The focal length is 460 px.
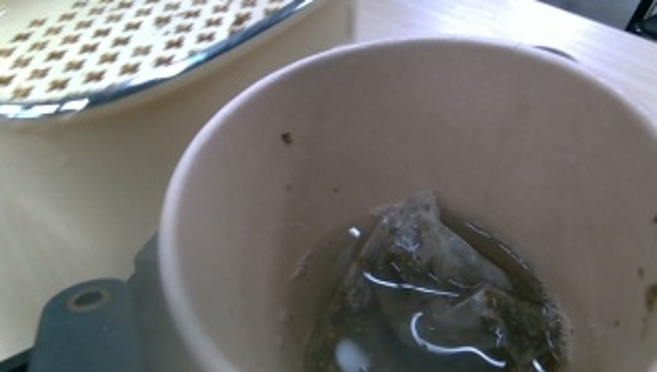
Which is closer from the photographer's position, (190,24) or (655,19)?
(190,24)

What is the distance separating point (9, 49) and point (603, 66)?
0.344 metres

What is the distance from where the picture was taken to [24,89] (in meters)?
0.154

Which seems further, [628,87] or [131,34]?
[628,87]

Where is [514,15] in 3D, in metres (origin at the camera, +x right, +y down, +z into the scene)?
(0.156, -0.143, 0.368)

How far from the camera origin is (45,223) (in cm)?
25.4

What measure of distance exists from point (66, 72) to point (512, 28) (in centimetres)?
31.8

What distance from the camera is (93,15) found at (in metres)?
0.189

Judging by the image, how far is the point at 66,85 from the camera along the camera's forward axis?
0.156 meters

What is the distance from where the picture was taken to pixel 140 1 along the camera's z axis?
0.637 ft

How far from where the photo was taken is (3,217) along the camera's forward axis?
0.854 ft

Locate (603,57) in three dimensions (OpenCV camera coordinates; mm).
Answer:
(201, -94, 317)

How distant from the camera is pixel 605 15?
5.266 feet

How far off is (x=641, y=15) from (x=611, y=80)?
72.7cm

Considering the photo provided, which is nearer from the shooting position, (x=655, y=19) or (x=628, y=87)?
(x=628, y=87)

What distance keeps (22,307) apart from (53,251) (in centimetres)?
3.1

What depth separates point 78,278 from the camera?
0.744ft
